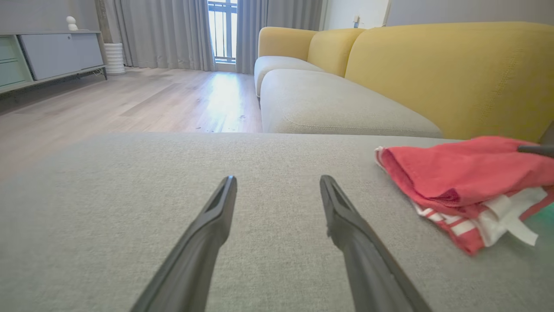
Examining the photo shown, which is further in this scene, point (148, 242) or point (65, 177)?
point (65, 177)

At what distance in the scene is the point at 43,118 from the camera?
1.29 metres

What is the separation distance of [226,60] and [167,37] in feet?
2.94

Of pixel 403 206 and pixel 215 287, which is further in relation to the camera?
pixel 403 206

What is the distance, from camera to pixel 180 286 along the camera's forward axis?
0.06 m

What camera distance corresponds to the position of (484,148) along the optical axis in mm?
276

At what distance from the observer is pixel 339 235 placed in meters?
0.08

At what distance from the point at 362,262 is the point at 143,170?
0.28 m

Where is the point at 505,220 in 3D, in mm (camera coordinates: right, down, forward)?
(224, 55, 195)

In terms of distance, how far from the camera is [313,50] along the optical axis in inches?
91.82

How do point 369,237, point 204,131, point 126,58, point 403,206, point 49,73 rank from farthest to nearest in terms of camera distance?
1. point 126,58
2. point 49,73
3. point 204,131
4. point 403,206
5. point 369,237

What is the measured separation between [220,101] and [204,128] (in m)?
0.65

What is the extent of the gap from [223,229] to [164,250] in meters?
0.13

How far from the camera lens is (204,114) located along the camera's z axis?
1.59 meters

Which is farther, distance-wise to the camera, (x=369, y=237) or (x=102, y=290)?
(x=102, y=290)

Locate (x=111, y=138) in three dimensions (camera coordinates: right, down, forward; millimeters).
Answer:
(-290, -46, 362)

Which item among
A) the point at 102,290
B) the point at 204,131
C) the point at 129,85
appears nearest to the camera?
the point at 102,290

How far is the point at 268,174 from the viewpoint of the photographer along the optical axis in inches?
10.77

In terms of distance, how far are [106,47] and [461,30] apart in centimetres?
322.9

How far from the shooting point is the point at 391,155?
10.38 inches

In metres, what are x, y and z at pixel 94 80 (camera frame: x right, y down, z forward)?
(-2.006, -0.930, 2.242)

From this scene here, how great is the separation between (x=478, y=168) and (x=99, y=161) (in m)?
0.48

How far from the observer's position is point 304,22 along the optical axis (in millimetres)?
3158
